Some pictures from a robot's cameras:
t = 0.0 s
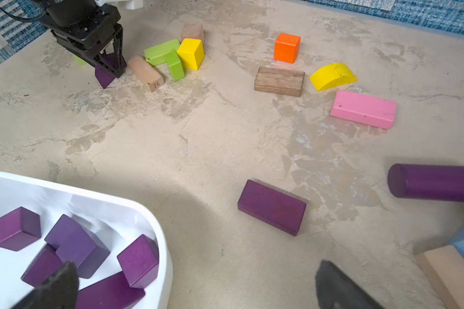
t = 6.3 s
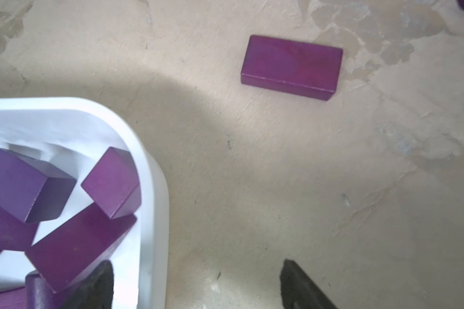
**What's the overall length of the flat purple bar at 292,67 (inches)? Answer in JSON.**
{"estimate_in": 2.4}

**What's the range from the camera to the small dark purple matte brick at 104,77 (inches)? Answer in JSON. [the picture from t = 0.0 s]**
{"estimate_in": 15.0}

